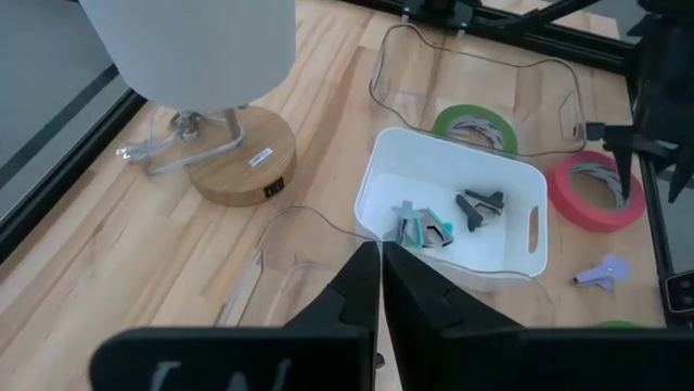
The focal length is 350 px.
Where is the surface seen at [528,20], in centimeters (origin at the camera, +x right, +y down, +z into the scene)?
(32.5, -32.5, 63.2)

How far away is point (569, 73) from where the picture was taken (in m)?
0.65

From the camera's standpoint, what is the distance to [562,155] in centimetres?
53.7

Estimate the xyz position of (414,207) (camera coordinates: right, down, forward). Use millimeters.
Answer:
(85, 12, 462)

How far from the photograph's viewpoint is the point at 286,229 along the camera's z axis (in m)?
0.44

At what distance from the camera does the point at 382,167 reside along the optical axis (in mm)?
478

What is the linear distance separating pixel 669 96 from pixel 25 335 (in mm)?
735

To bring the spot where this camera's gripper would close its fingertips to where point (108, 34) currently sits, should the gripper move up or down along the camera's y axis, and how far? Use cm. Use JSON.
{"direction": "up", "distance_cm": 13.3}

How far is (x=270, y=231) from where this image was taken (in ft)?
1.42

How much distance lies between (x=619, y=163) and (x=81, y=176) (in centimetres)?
70.5

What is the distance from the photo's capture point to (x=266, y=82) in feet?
0.97

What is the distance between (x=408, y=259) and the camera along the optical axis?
9.2cm

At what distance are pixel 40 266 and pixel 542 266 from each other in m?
0.54

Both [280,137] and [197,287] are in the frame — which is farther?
[280,137]

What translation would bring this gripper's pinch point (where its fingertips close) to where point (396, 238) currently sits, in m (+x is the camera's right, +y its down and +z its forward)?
(0.047, 0.029, 0.323)

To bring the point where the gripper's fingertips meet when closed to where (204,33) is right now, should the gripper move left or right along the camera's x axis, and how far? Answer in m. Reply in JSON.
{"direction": "left", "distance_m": 0.109}

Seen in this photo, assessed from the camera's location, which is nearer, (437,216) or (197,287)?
(197,287)

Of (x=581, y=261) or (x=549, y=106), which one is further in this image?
(x=549, y=106)

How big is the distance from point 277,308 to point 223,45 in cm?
26.9

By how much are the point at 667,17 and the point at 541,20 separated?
0.894 feet

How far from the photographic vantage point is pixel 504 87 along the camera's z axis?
24.08 inches

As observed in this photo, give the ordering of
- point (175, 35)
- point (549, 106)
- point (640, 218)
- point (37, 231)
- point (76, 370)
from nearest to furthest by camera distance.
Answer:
point (175, 35), point (76, 370), point (37, 231), point (640, 218), point (549, 106)

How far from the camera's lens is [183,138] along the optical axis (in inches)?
17.07

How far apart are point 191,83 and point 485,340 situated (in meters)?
0.28

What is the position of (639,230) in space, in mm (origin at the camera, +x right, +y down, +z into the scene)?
(401, 44, 481)

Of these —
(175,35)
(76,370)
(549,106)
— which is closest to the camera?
(175,35)

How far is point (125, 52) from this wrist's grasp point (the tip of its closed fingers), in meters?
0.26
